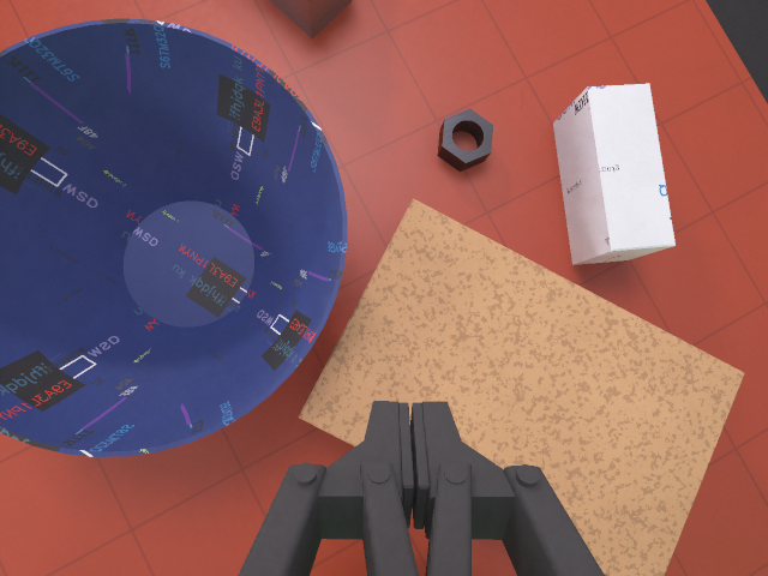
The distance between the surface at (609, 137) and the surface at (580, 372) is 0.110m.
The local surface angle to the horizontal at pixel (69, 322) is 56 deg.
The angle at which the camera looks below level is 82 deg.
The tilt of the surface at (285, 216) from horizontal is 56 deg.
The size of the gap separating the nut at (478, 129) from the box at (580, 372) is 0.038m.
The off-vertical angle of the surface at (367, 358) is 90 deg.
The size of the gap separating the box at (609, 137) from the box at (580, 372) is 0.021m.
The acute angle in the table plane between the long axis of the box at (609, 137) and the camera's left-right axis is 84 deg.
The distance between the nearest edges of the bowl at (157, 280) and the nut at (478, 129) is 0.081m.
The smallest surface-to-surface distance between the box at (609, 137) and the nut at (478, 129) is 0.038m.
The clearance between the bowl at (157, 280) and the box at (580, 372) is 0.020m.
